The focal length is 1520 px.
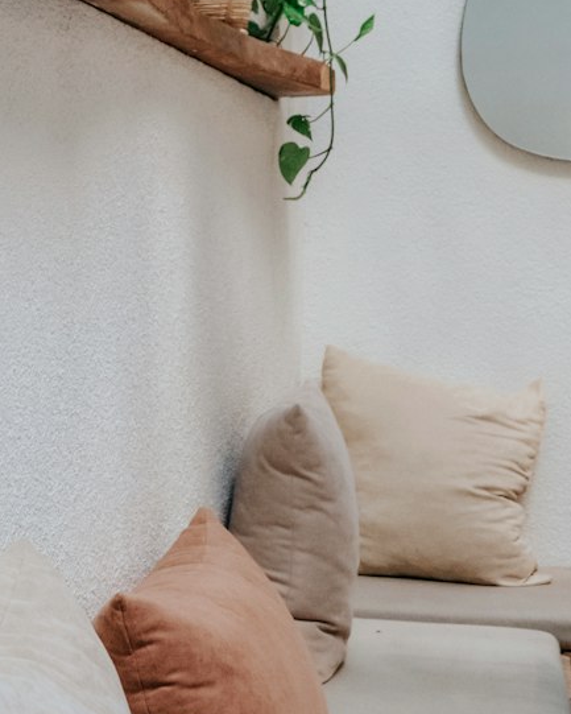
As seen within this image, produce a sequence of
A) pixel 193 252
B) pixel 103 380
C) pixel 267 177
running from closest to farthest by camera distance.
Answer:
1. pixel 103 380
2. pixel 193 252
3. pixel 267 177

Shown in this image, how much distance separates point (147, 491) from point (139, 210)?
1.41ft

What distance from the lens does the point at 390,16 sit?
3.75 meters

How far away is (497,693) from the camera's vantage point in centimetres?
272

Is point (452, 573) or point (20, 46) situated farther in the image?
point (452, 573)

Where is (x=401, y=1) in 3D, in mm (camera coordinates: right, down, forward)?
(291, -886, 3734)

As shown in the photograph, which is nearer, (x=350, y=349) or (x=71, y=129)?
(x=71, y=129)

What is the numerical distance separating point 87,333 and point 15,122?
39 cm

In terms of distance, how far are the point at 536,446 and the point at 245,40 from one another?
1.51 m

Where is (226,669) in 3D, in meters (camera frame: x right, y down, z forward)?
(-0.07, 0.38, 1.91)

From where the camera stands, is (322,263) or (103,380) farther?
(322,263)

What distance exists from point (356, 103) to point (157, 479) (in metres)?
1.64

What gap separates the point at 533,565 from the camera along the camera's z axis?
3.59 metres

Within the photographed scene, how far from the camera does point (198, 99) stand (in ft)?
8.95

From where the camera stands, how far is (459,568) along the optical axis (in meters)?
3.48

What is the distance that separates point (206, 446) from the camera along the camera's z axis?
2.76m

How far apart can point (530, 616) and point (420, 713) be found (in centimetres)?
70

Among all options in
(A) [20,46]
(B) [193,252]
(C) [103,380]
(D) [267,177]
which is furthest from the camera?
(D) [267,177]

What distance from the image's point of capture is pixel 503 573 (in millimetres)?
3498

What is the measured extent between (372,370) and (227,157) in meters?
0.87

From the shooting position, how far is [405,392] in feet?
11.9

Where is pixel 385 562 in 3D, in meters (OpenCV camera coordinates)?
(0.23, 0.46, 3.50)

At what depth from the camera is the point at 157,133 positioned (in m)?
2.44
